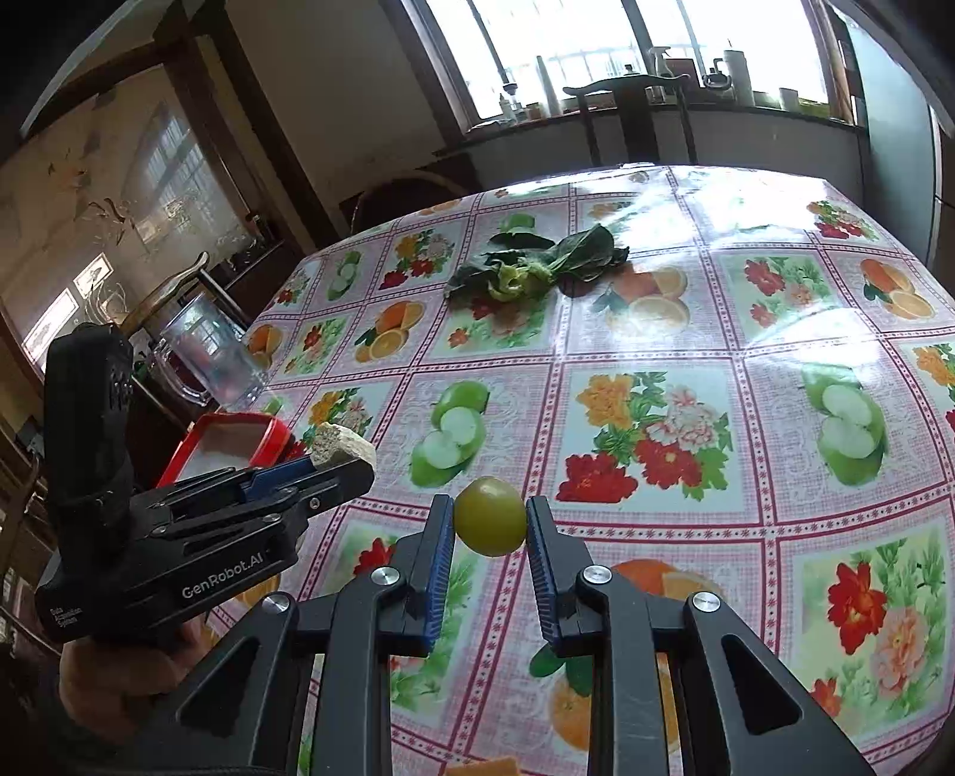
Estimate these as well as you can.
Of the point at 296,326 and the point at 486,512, the point at 486,512 is higher.
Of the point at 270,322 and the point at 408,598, the point at 408,598 is higher.
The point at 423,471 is 0.0 cm above the table.
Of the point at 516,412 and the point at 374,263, the point at 516,412 is lower.
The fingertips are 5.5 cm off the table.
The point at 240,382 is 2.7 cm above the table.
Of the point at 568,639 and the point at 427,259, the point at 427,259 is lower.
